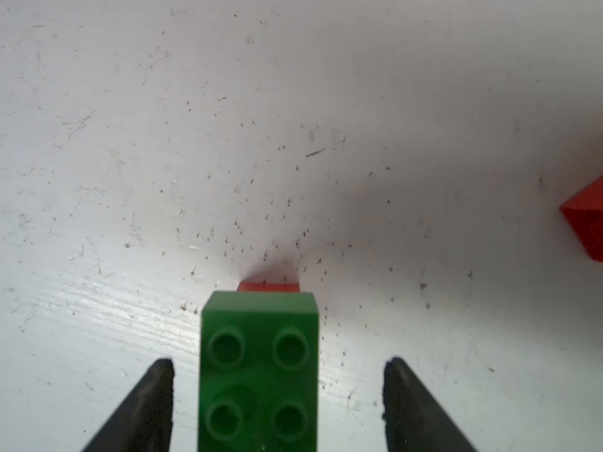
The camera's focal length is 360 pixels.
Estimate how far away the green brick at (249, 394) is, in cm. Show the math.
Physical span ~ 2.9 cm
Edge pixels: (199, 393), (317, 396)
Apparent span = sqrt((317 - 199)**2 + (396 - 393)**2) = 118 px
Distance from the camera = focal length * physical span / apparent span = 360 * 2.9 / 118 = 8.8 cm
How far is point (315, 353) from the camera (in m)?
0.09
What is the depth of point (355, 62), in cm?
19.5
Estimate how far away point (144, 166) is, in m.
0.19
